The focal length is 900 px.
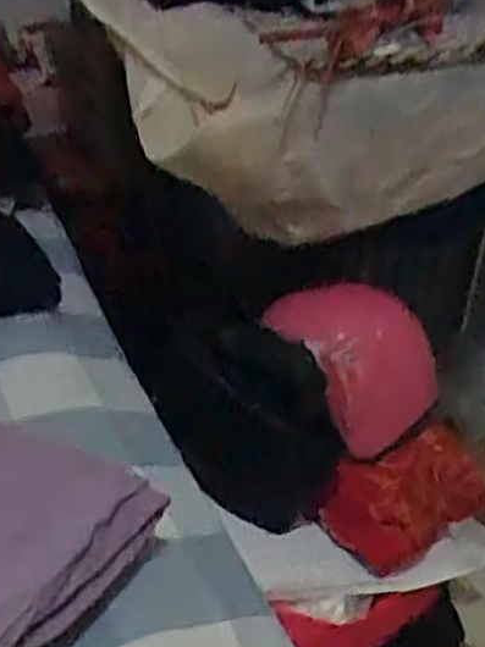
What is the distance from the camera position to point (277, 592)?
37.20 inches

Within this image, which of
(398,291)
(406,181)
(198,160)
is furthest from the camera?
(398,291)

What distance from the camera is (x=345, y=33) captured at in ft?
3.31

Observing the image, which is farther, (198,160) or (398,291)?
(398,291)

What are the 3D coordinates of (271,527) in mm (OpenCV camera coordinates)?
(33, 232, 1006)

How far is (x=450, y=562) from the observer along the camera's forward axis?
106.5 centimetres

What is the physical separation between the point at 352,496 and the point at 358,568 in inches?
3.34

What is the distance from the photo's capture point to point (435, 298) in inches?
50.72

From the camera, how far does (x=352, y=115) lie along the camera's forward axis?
1.00m

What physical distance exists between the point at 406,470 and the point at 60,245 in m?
0.63

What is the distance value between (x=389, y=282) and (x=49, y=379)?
1.517 ft

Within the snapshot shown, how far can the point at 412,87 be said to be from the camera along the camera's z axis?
3.446ft

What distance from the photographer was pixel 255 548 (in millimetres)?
995

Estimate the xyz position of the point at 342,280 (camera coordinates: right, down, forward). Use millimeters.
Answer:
(129, -55, 1154)

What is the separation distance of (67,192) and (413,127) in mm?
520

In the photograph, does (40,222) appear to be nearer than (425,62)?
No

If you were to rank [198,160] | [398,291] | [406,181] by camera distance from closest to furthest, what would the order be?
[198,160] < [406,181] < [398,291]

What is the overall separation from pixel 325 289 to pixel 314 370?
154 mm

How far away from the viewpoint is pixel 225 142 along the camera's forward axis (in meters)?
0.94

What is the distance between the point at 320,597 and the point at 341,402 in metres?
0.23

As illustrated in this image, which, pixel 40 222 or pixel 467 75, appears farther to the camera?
pixel 40 222

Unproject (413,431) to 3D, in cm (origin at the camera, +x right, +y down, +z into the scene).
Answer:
(21.4, 13.5, 110.7)

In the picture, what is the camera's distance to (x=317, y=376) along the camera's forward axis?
3.379ft
